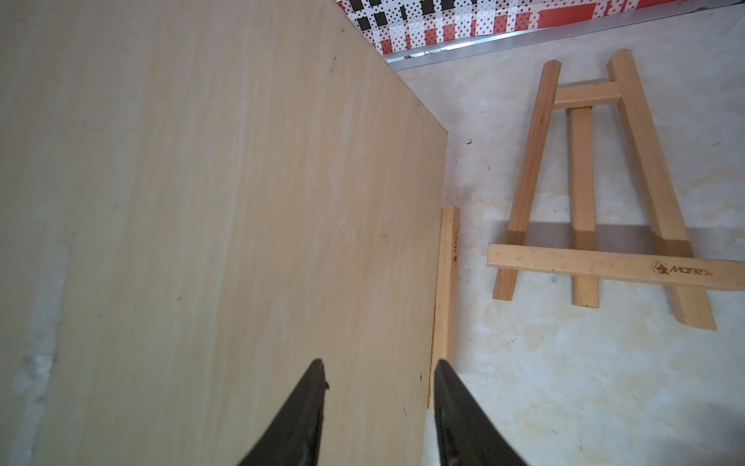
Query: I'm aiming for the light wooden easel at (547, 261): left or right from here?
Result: right
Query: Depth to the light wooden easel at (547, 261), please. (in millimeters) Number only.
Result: 252
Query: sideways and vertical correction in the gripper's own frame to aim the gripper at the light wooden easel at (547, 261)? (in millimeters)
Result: right by 165, then down by 51
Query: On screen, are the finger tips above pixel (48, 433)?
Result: yes
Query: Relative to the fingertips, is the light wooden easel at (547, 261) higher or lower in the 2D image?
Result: higher
